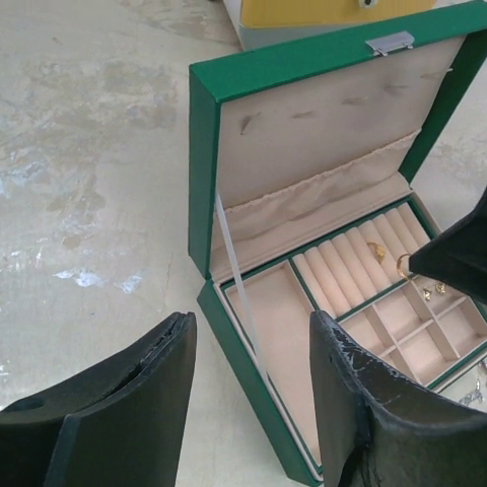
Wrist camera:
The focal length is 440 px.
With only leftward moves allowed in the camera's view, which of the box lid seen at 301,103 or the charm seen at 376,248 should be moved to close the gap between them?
the charm
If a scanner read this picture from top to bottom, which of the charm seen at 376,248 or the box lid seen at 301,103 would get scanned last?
the charm
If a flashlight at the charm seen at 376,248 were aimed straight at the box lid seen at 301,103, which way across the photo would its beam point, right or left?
left
